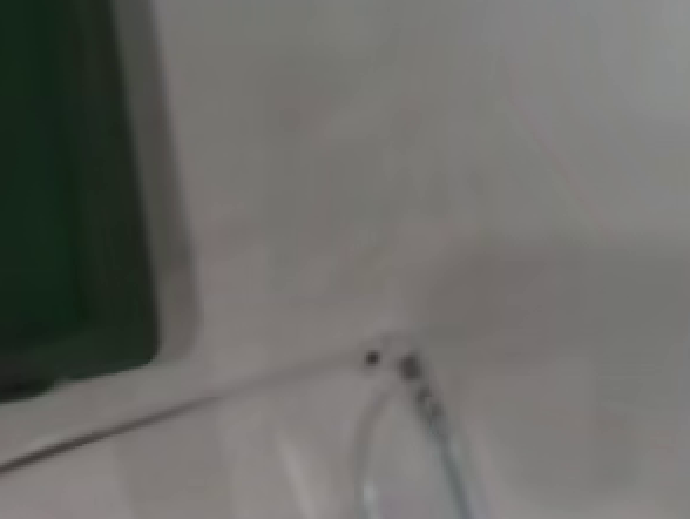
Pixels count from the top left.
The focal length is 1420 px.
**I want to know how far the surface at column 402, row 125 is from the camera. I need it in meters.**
0.302 meters

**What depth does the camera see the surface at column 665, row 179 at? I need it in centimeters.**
31.4 centimeters

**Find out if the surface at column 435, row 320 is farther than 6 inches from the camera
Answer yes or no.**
yes

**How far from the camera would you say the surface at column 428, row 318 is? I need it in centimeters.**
29.3 centimeters

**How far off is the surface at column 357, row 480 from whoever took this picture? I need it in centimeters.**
28.3 centimeters

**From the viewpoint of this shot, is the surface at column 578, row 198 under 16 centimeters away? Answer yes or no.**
no

